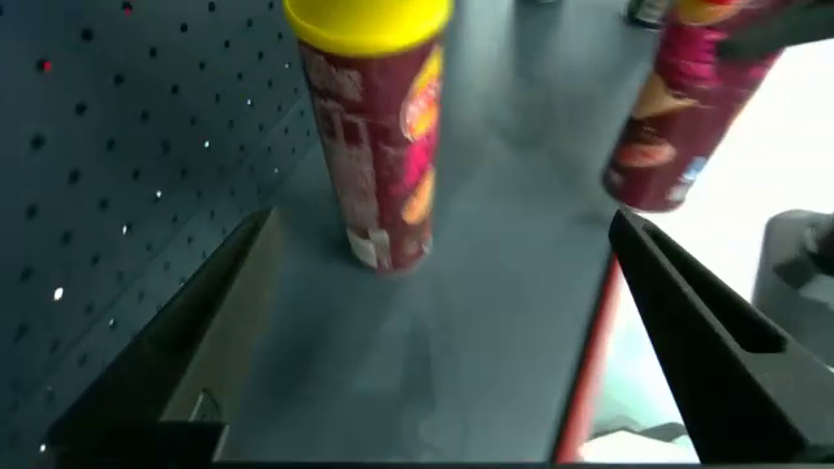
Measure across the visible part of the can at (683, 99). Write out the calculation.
Actual size ≈ 5.9 cm
Endpoints: (645, 82), (731, 122)
Apparent size = √((731 - 645)² + (122 - 82)²) = 95 px
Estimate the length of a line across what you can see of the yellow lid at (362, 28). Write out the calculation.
Actual size ≈ 6.0 cm
Endpoints: (293, 28), (442, 28)
Apparent size = 442 - 293 = 149 px
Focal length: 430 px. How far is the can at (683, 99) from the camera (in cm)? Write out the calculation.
Depth = focal length × actual size / apparent size = 430 × 5.9 / 95 = 26.7 cm
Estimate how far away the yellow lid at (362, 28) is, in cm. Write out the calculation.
Depth = focal length × actual size / apparent size = 430 × 6.0 / 149 = 17.3 cm
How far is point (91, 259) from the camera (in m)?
0.24
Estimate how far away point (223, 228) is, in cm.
32.9
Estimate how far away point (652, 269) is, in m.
0.10
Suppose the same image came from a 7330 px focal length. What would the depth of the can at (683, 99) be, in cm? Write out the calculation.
Depth = focal length × actual size / apparent size = 7330 × 5.9 / 95 = 455.2 cm
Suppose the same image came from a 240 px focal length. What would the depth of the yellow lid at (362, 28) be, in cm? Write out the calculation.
Depth = focal length × actual size / apparent size = 240 × 6.0 / 149 = 9.7 cm
